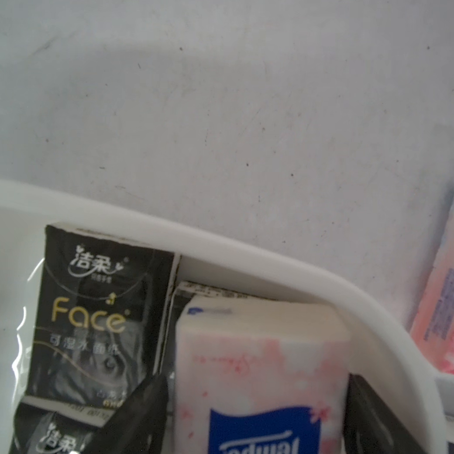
Which way is the pink Tempo pack near <258, 343> from the hand, and how far along each of the hand's axes? Give it in centimeters. Write numbers in words.
Right zero centimetres; up three centimetres; back one centimetre

